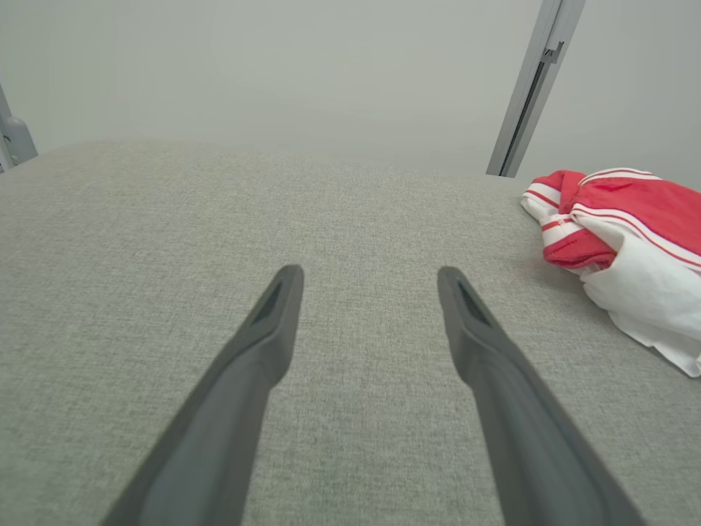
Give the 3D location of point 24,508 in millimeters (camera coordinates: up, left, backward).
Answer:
(-90, 119, -134)

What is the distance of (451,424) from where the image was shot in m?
0.165

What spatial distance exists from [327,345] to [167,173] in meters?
0.247

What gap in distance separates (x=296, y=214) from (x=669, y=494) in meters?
0.277

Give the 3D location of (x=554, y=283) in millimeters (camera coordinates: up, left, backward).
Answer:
(-15, -145, -243)

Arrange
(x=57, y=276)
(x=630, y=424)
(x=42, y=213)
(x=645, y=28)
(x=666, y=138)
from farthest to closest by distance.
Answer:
(x=666, y=138) > (x=645, y=28) > (x=42, y=213) > (x=57, y=276) > (x=630, y=424)

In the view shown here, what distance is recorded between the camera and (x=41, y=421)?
0.514ft

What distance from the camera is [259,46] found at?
2.014ft

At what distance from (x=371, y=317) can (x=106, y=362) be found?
0.133m

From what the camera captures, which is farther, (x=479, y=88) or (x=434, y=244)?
(x=479, y=88)

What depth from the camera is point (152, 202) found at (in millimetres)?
293

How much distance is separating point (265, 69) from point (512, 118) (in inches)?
18.28

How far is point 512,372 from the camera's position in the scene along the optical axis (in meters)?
0.069

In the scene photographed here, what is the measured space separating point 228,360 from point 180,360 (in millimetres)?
124

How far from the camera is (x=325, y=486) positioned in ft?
0.476

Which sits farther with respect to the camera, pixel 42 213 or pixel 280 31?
pixel 280 31

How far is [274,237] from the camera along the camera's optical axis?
262 mm

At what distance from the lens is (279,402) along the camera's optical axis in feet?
0.554

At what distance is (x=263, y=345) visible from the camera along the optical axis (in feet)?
0.260

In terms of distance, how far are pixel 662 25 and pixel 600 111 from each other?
0.521 ft

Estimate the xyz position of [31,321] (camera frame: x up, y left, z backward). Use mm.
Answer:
(-31, 166, -195)

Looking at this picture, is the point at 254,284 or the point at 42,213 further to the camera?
the point at 42,213

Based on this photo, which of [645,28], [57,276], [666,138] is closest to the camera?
[57,276]
